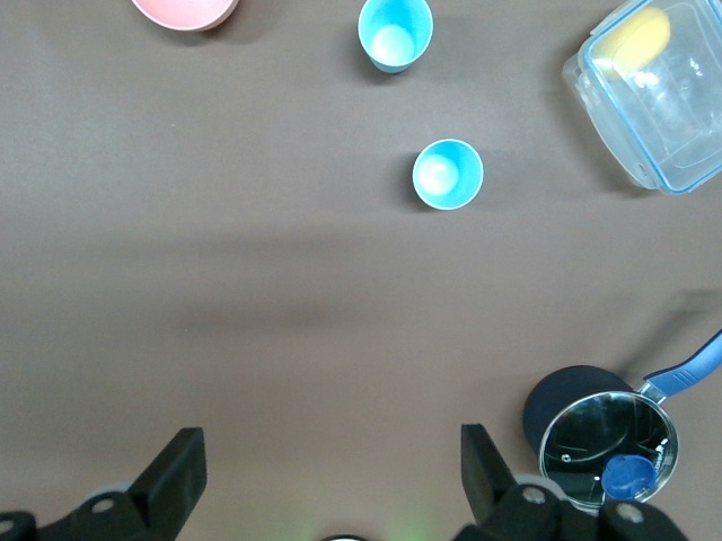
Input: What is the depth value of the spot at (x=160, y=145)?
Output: 55.9 centimeters
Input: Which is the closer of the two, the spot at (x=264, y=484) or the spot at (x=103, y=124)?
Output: the spot at (x=103, y=124)
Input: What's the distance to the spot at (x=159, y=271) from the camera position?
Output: 59.5 centimeters
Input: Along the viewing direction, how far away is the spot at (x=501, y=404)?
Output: 61.8 centimeters
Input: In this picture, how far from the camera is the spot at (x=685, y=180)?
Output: 47.7 centimeters
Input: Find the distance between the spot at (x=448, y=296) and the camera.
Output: 58.8 centimeters
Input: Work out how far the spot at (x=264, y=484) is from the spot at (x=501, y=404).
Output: 37.3 centimeters
